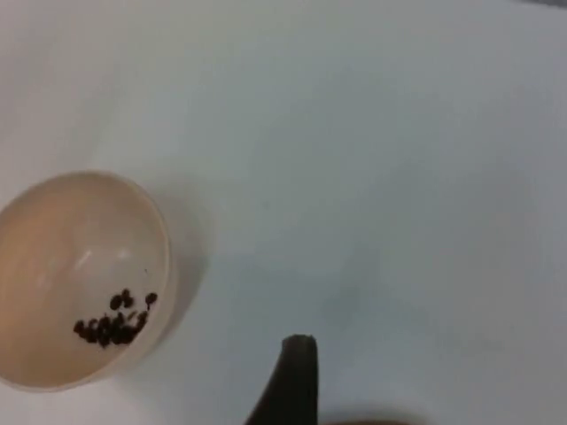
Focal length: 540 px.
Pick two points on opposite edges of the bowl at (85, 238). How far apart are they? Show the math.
Real size ≈ 13.7 cm
Edge pixels: (88, 172), (88, 382)
Apparent size = 382 - 172 = 210 px
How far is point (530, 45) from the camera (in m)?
0.407
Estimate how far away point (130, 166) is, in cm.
44.3
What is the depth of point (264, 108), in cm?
43.6
